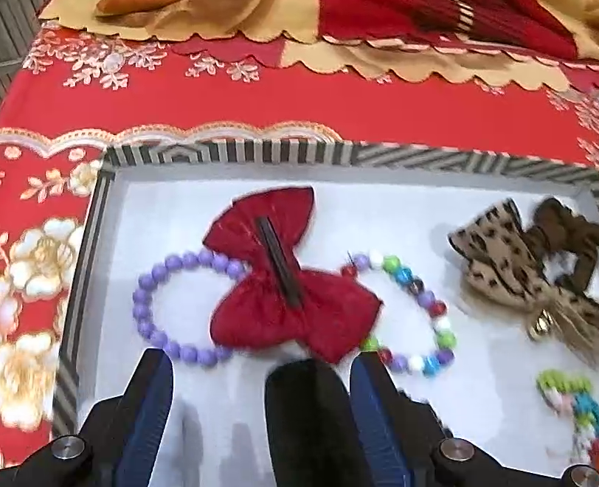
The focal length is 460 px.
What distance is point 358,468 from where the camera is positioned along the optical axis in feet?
0.553

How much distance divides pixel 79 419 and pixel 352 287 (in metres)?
0.153

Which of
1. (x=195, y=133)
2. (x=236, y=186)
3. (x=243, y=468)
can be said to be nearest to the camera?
(x=243, y=468)

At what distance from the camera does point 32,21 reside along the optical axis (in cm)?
59.0

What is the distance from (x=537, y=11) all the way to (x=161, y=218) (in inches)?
16.38

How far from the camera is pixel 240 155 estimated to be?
0.258 meters

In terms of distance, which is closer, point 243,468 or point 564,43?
point 243,468

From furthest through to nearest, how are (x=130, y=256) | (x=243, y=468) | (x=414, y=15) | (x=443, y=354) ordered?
1. (x=414, y=15)
2. (x=130, y=256)
3. (x=443, y=354)
4. (x=243, y=468)

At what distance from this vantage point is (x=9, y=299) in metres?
0.230

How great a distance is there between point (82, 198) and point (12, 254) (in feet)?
0.195

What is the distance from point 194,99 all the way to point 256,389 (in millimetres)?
212

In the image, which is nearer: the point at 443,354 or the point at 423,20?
the point at 443,354

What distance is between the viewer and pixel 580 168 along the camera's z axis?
0.869 feet

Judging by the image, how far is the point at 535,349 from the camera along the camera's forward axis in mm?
238

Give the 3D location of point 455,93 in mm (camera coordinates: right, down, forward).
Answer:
(128, -121, 341)

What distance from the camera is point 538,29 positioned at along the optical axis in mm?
377

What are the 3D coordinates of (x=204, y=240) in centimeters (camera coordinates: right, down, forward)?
(-5.3, -0.2, 25.1)

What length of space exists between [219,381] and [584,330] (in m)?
0.213

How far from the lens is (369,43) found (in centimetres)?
35.4

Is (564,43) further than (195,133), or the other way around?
(564,43)

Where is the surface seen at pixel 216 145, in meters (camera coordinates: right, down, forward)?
(-0.046, -0.056, 0.250)

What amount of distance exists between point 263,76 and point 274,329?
0.207m

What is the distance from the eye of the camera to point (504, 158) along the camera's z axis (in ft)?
0.854
